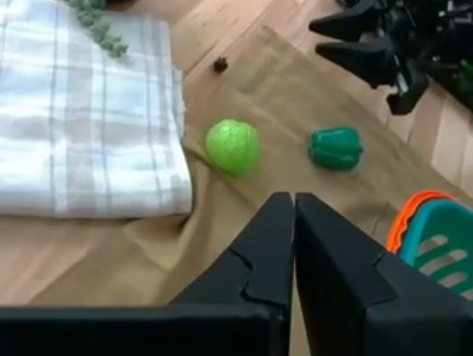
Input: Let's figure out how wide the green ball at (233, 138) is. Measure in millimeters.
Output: roughly 48mm
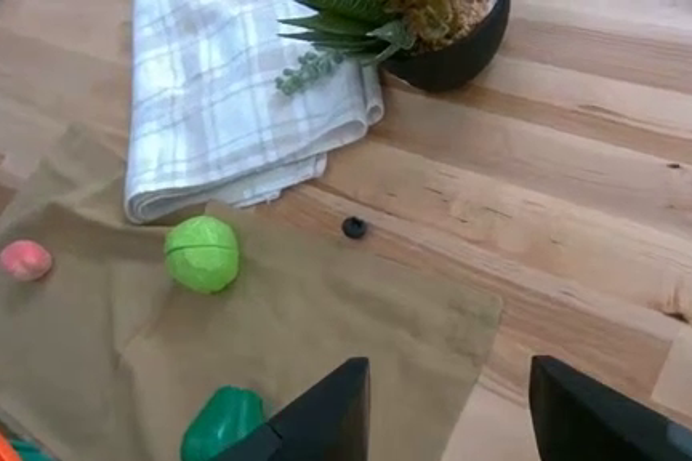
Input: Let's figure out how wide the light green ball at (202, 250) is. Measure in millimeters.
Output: roughly 47mm
